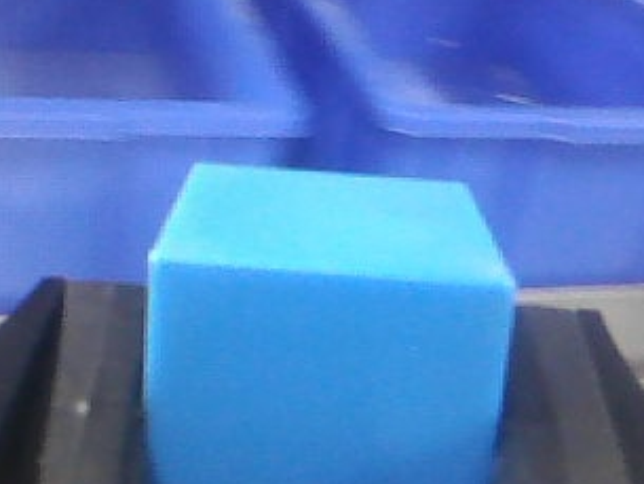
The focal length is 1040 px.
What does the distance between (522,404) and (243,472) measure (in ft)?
0.09

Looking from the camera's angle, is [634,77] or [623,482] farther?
[634,77]

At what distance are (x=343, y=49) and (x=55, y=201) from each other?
0.24m

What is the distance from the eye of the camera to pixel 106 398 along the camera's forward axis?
101 millimetres

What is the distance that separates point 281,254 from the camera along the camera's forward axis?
3.98 inches

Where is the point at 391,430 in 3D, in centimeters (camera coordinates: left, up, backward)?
(-0.7, -1.9, -10.6)

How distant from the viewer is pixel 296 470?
108 mm

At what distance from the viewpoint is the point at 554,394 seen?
3.99 inches

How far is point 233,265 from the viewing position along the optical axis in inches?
3.88

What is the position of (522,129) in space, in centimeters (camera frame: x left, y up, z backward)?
(-13.3, 7.5, -69.1)

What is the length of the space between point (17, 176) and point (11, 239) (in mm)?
46

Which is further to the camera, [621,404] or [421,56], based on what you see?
[421,56]

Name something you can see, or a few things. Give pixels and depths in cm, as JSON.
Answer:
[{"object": "blue block", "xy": [326, 370], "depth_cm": 10.3}]

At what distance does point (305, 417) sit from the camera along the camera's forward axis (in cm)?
10.5

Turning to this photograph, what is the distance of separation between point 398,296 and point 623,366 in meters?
0.03

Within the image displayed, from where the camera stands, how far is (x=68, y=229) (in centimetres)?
65.6

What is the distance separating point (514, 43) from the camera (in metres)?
1.00

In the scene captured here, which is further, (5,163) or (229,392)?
(5,163)
